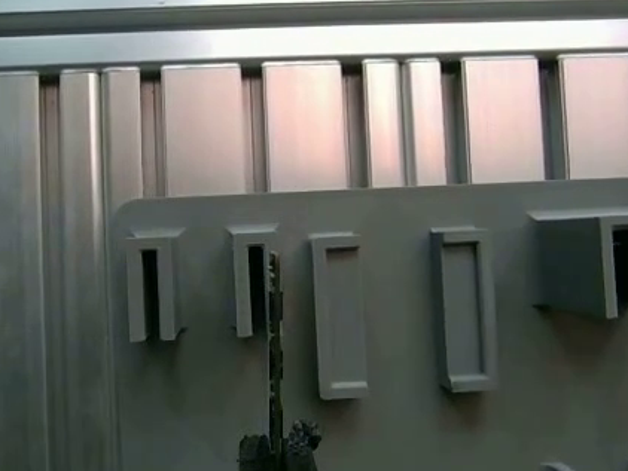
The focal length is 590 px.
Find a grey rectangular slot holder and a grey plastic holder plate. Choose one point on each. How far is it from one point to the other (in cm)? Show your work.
Grey rectangular slot holder: at (466, 336), depth ~ 21.3 cm
Grey plastic holder plate: at (569, 388), depth ~ 22.3 cm
Offset in the image plane ~ 4.9 cm
Depth offset = 22.3 - 21.3 = 1.0 cm
Straight-line distance = sqrt(offset in the image plane**2 + depth offset**2) = sqrt(4.9**2 + 1.0**2) = 5.0 cm
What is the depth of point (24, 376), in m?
0.224
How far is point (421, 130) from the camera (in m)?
0.230
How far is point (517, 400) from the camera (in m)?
0.222
